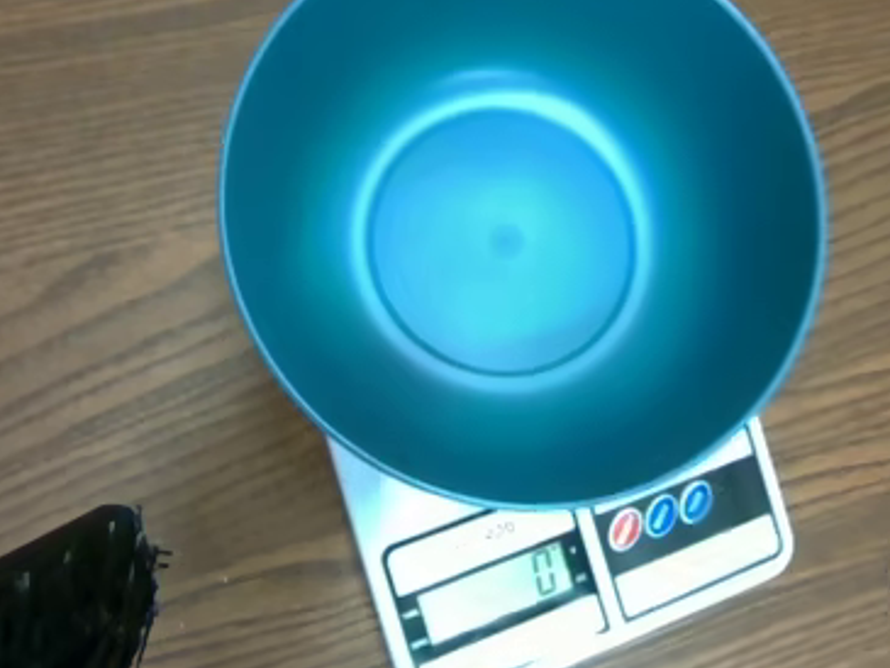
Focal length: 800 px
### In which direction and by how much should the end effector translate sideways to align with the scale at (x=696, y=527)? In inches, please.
2.3 inches right

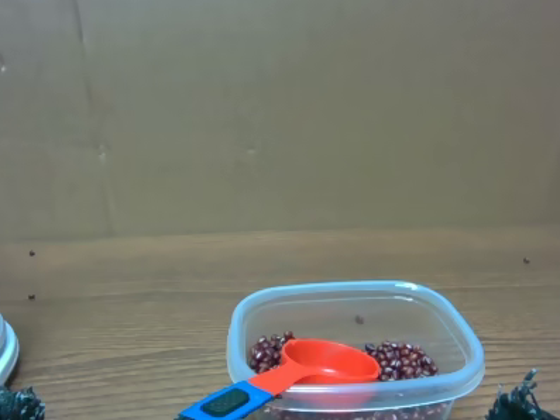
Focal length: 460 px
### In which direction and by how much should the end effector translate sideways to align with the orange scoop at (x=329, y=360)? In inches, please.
1.7 inches right

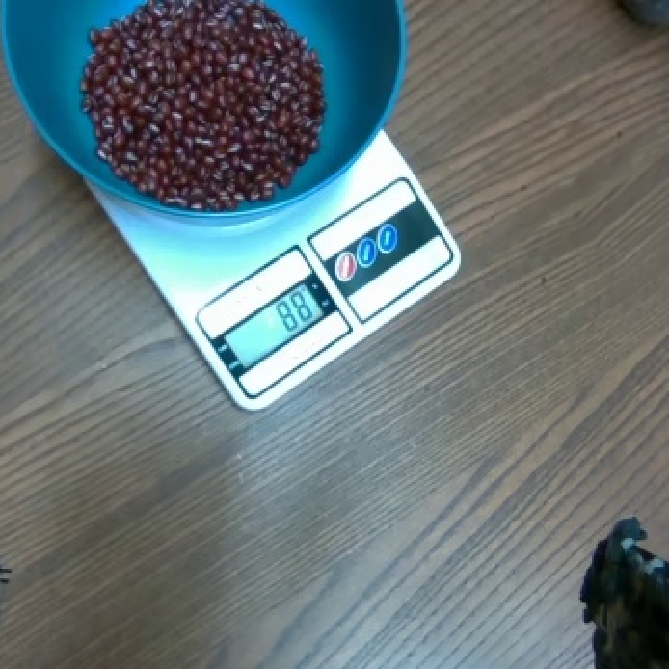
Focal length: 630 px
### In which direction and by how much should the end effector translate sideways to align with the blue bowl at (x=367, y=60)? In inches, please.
1.2 inches right

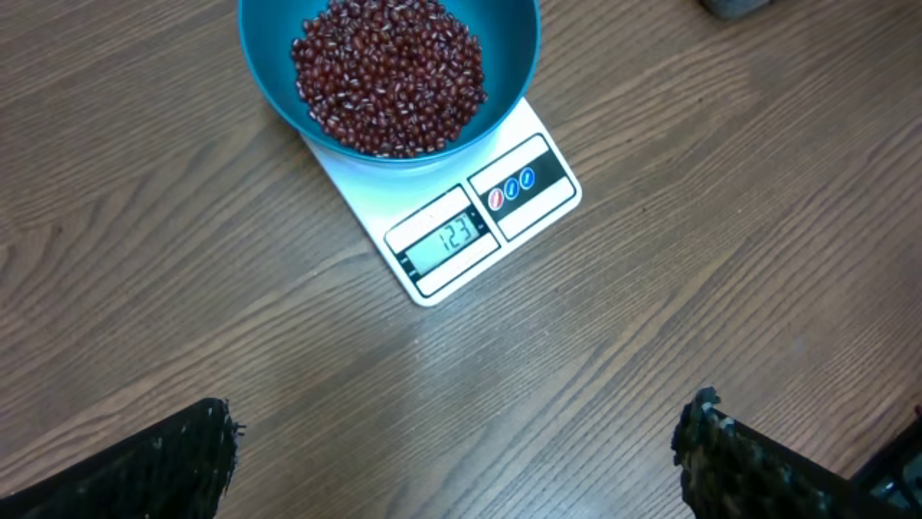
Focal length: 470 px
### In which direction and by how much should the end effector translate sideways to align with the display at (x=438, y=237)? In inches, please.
0.7 inches left

